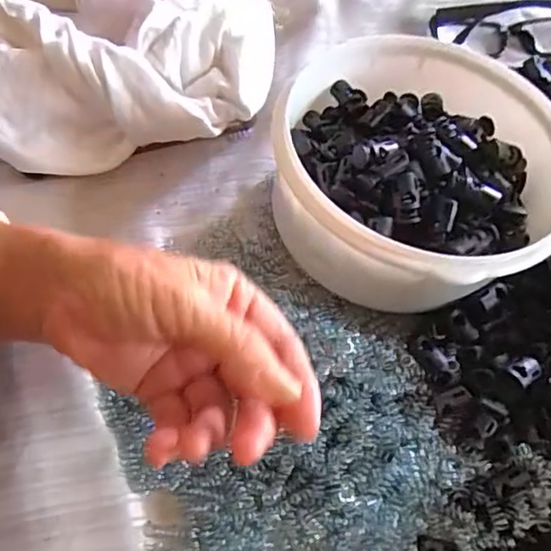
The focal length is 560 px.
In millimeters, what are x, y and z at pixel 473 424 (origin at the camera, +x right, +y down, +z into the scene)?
(98, 77, 302)

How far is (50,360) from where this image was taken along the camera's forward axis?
30.2 cm

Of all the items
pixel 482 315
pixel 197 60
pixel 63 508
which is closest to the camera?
pixel 63 508

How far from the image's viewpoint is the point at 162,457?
225mm

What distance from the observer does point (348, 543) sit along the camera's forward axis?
0.294 metres

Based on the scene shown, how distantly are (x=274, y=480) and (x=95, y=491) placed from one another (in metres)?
0.095

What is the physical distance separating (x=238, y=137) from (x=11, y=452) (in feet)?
0.839

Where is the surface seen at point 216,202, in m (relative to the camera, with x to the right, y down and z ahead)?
(-0.041, -0.049, 0.380)

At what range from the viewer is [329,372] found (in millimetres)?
305

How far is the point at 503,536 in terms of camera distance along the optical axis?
302 mm

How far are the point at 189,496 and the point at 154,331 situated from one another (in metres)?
0.117

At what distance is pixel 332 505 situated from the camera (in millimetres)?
289

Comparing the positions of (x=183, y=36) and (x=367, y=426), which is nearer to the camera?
(x=367, y=426)

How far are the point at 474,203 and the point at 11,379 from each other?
271 mm

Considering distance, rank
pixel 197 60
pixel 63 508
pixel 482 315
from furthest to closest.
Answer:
pixel 197 60 > pixel 482 315 > pixel 63 508

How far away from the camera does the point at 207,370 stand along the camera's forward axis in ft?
0.825

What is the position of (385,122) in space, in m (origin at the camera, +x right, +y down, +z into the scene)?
(0.063, -0.090, 0.354)

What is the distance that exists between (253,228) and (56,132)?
14.0 centimetres

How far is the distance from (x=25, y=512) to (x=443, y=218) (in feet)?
0.867

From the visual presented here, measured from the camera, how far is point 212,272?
0.246 meters

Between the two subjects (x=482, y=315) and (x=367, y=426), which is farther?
(x=482, y=315)

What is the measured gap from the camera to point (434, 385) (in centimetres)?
30.8

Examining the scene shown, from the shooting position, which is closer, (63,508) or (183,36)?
(63,508)
